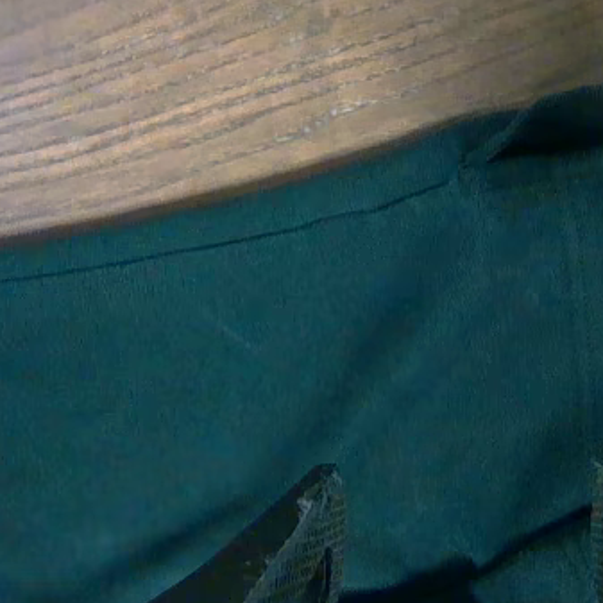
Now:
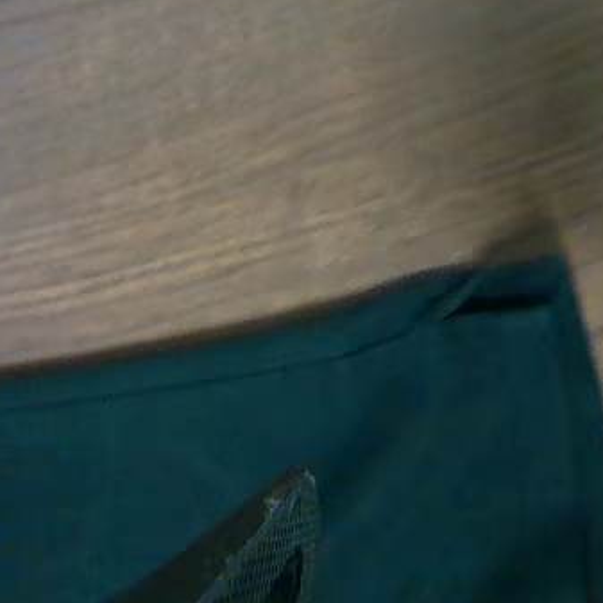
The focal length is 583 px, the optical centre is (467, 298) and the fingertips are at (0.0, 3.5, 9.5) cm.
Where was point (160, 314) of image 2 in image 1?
[173, 171]
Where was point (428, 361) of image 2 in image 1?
[470, 211]
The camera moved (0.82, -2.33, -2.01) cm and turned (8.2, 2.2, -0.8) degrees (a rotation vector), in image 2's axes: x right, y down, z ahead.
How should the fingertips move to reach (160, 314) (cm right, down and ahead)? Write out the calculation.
In image 1: (173, 171)
Lens distortion: small
Corrected for the turn = (173, 171) rotated by (-8.2, -2.2, 0.8) degrees = (152, 250)
Parallax in y = 250 - 314 = -64 px
Pixels from centre = 250 - 298 = -48 px
Depth = (focal length * move down - pixels from centre * move ahead) / parallax = (583 * (-2.33) - (-48) * (-2.01)) / (-64) = (-1358.39 - 96.48) / (-64) = -1454.87 / (-64) = 22.7 cm
Right of the camera = (x - centre x) * depth / focal length = (160 - 467) * 22.7 / 583 = -12.0 cm
Down from the camera = (y - centre y) * depth / focal length = (314 - 298) * 22.7 / 583 = 0.6 cm
From the fingertips = (right, down, depth) - fingertips = (-12.0, 0.6, 22.7) - (0.0, 3.5, 9.5) = (-12.0, -2.9, 13.2) cm
Is that point where the fingertips would close? no
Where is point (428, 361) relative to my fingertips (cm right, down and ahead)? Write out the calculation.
In image 1: (470, 211)
Lens distortion: small
Corrected for the turn = (470, 211) rotated by (-8.2, -2.2, 0.8) degrees = (448, 295)
Parallax in y = 295 - 361 = -66 px
Pixels from centre = 295 - 298 = -3 px
Depth = (focal length * move down - pixels from centre * move ahead) / parallax = (583 * (-2.33) - (-3) * (-2.01)) / (-66) = (-1358.39 - 6.03) / (-66) = -1364.42 / (-66) = 20.7 cm
Right of the camera = (x - centre x) * depth / focal length = (428 - 467) * 20.7 / 583 = -1.4 cm
Down from the camera = (y - centre y) * depth / focal length = (361 - 298) * 20.7 / 583 = 2.2 cm
From the fingertips = (right, down, depth) - fingertips = (-1.4, 2.2, 20.7) - (0.0, 3.5, 9.5) = (-1.4, -1.3, 11.2) cm
Is that point where the fingertips would close? no
